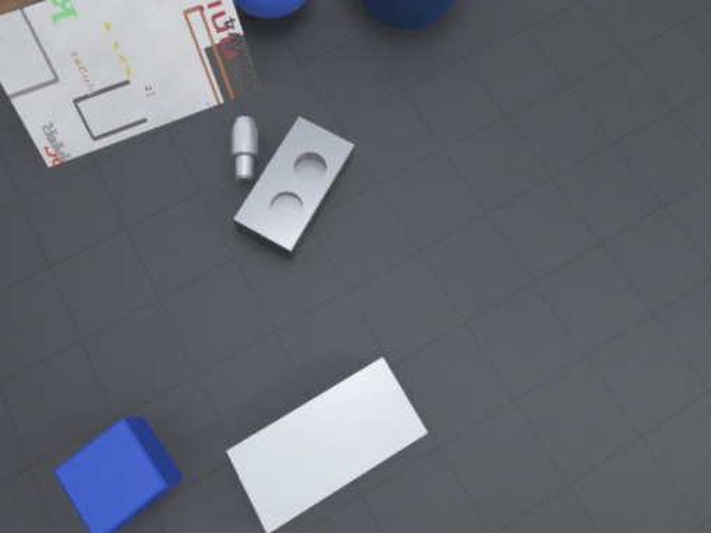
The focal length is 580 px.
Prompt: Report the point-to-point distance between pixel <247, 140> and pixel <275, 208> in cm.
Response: 4.2

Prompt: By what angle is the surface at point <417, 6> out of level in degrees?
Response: 81

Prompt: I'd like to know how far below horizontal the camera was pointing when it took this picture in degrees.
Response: 75

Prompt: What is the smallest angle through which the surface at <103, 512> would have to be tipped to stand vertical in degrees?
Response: 90

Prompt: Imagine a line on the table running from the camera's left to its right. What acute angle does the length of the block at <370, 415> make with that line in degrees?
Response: 31

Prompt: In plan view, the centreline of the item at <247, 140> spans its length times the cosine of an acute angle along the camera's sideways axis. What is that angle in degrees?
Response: 87

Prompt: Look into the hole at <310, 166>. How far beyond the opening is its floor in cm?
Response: 0.9

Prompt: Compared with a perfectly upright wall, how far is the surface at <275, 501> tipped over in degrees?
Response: 90

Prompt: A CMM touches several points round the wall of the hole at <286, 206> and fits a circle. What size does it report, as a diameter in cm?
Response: 1.7

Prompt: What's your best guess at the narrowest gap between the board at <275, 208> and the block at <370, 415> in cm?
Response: 6.7

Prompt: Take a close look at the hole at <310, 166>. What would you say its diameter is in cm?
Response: 1.7

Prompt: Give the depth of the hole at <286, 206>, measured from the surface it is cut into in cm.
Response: 0.7

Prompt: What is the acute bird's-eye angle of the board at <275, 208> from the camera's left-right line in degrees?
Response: 62

